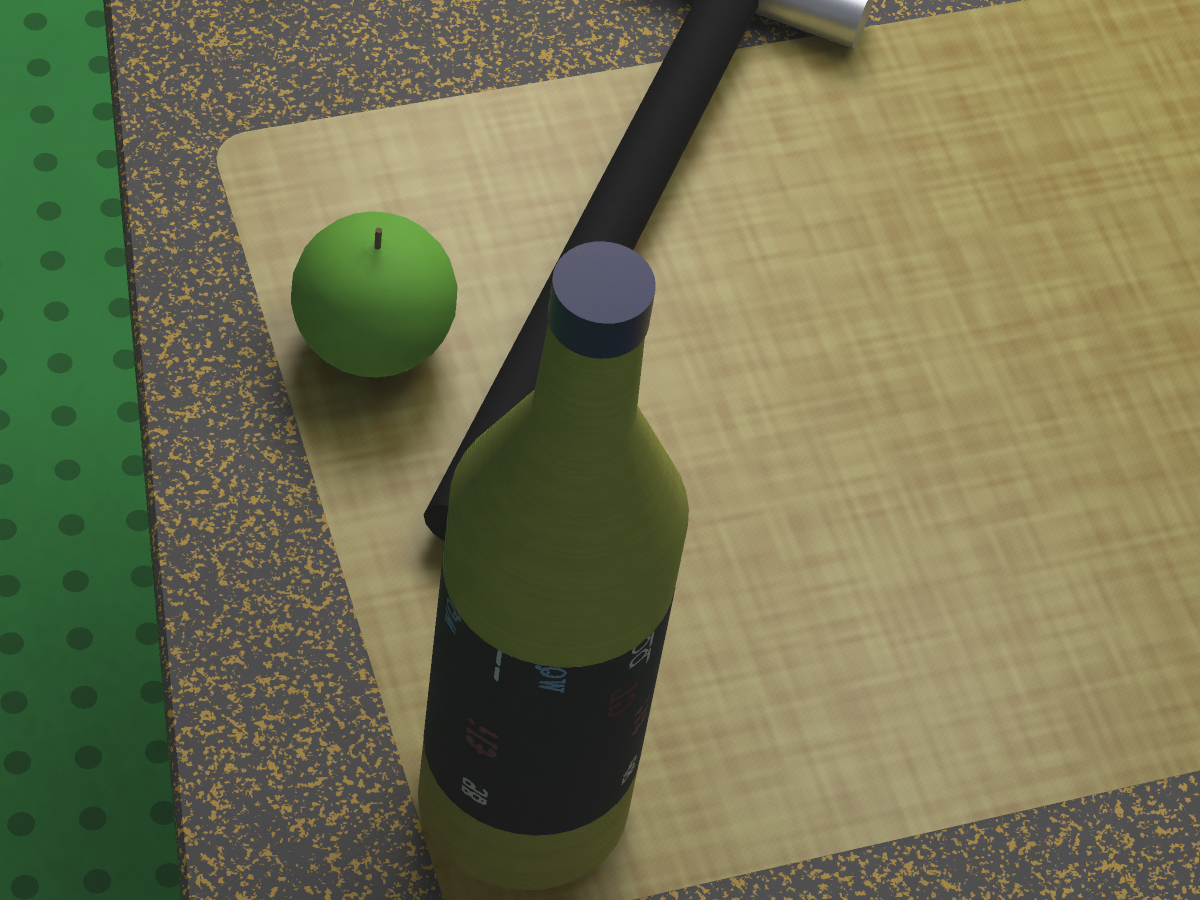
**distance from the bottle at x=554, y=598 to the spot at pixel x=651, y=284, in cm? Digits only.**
12.0

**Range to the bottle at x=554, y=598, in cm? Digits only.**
110.0

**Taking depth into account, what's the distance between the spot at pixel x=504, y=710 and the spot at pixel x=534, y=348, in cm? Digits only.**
23.5

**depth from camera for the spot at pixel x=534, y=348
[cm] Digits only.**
135.8

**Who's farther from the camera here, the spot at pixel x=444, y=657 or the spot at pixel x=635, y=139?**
spot at pixel x=635, y=139

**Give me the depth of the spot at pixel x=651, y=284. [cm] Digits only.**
103.1

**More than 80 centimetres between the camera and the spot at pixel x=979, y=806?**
Yep.

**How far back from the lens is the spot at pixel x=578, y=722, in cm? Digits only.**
116.1

